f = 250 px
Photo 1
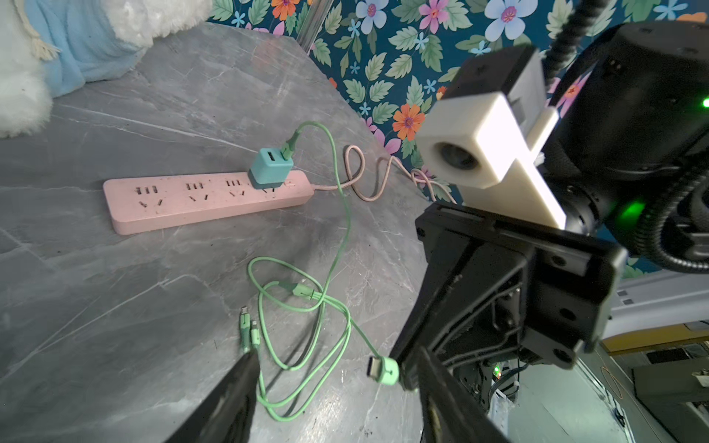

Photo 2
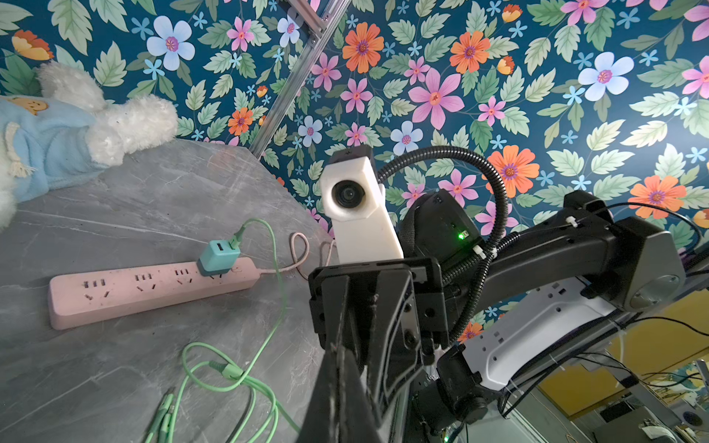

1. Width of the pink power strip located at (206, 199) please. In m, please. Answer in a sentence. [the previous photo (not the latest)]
My estimate is 0.050 m.
